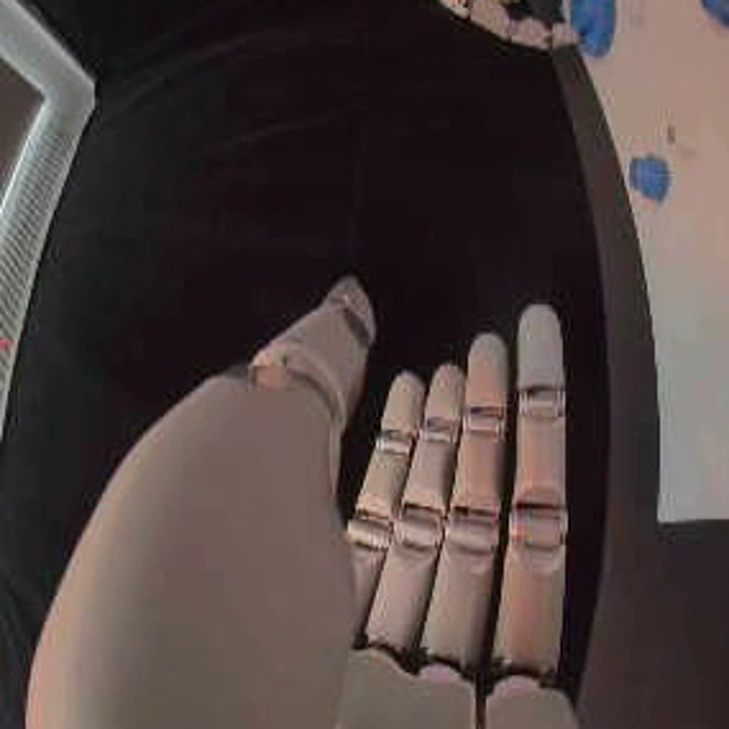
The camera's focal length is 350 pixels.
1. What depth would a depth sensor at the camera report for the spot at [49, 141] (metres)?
Approximately 0.971 m
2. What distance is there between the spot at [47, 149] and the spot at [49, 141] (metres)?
Approximately 0.037 m
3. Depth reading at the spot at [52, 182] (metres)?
Approximately 0.982 m
